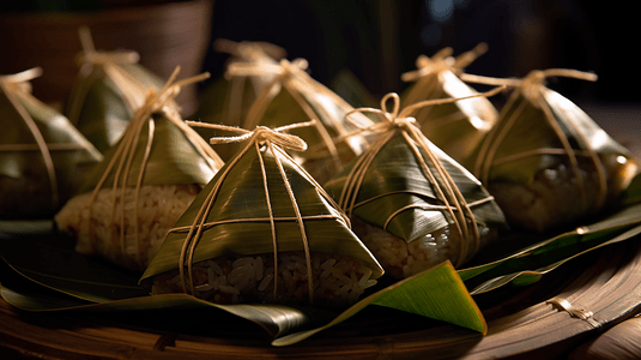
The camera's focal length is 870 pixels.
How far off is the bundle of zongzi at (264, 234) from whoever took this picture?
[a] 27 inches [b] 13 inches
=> b
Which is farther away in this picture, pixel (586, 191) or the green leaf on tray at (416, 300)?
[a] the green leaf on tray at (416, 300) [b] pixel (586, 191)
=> b
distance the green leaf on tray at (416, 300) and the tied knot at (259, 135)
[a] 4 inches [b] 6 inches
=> a
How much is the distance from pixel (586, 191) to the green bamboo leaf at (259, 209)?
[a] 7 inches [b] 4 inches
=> a
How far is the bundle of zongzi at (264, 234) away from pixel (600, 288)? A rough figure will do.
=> 5 inches
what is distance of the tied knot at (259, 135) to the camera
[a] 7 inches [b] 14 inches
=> b
